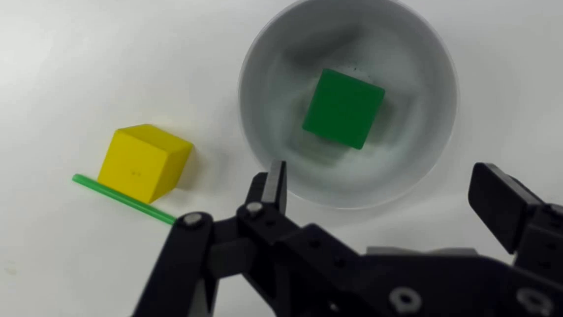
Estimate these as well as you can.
width across the yellow cube seen at (147,152) (inches): 2.5
estimated depth of the green cube seen at (346,100) (inches): 10.6
width (the green cube seen at (346,100)) (inches): 1.9
camera range to the white bowl seen at (348,31) (inches): 10.7
